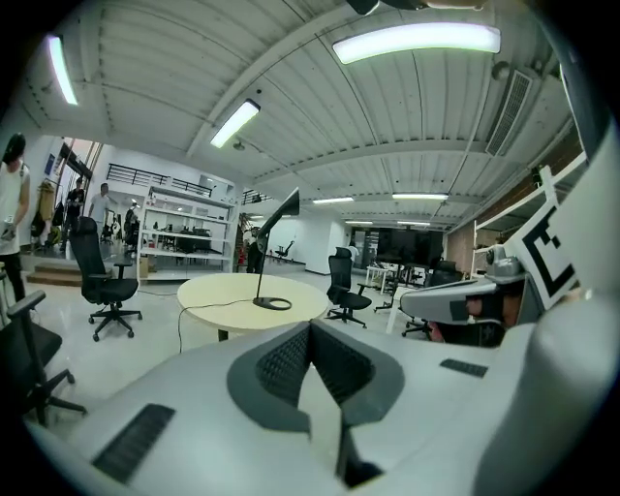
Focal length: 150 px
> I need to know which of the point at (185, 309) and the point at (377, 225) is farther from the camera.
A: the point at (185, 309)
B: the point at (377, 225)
B
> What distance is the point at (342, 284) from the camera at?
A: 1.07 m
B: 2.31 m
B
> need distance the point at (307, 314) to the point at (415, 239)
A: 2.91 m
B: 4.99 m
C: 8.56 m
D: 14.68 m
A
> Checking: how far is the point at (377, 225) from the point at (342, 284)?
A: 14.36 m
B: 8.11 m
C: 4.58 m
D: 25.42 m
C
